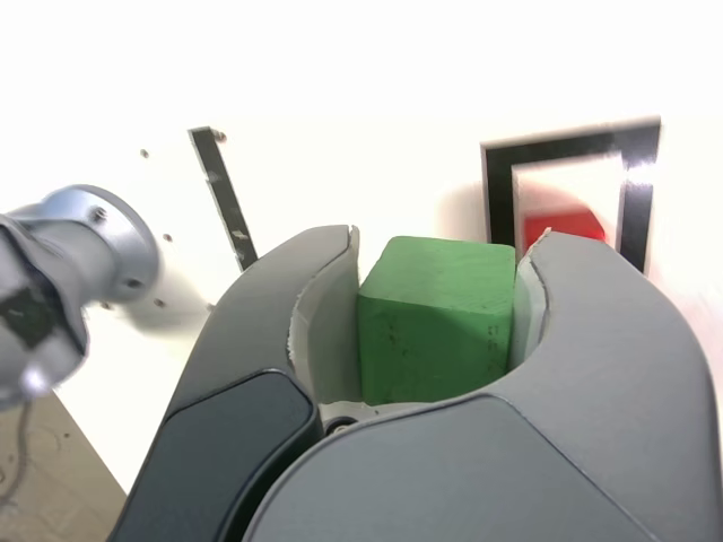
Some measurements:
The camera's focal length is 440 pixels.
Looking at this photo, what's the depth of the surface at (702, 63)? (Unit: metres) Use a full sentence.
The distance from the camera to the surface at (702, 63) comes out to 0.226m.
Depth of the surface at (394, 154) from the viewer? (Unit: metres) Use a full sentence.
The distance from the camera to the surface at (394, 154) is 0.281m.
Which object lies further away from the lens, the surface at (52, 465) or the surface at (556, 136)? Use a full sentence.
Between the surface at (52, 465) and the surface at (556, 136), the more distant from the lens is the surface at (52, 465).
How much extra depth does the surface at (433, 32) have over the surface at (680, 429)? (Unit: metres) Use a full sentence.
In this image, the surface at (433, 32) is behind the surface at (680, 429) by roughly 0.186m.
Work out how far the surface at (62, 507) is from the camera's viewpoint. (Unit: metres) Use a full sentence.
Relative to the camera, the surface at (62, 507) sits at a depth of 1.911m.
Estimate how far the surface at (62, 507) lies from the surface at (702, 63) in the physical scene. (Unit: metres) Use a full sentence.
A straight line from the surface at (702, 63) to the surface at (62, 507) would be 2.511m long.
